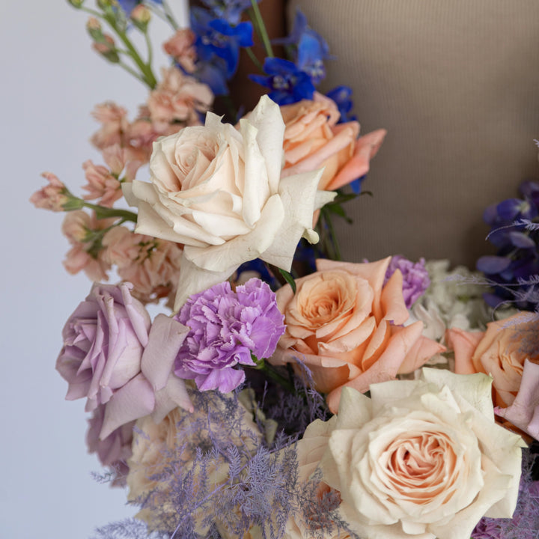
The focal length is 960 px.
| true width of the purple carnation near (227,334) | 6.4 cm. |
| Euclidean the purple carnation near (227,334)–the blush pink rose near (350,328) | 7.3 cm. |
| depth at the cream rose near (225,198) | 49.7 cm. |
